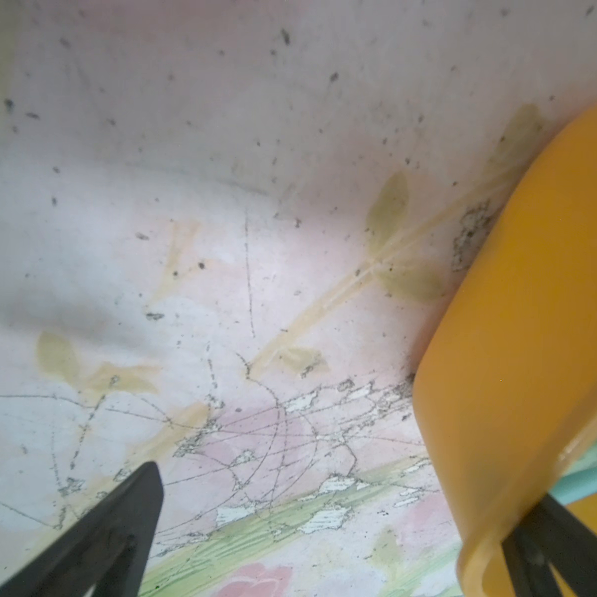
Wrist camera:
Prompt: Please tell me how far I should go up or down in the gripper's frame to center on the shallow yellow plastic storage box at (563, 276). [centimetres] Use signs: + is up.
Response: 5.6

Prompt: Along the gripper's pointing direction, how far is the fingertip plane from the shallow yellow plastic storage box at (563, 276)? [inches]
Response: 0.3

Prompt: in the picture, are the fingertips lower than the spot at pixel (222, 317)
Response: yes

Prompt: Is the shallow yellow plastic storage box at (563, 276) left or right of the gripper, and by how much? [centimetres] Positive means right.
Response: 5.4

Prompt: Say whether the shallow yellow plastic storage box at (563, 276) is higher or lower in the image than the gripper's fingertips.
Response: higher

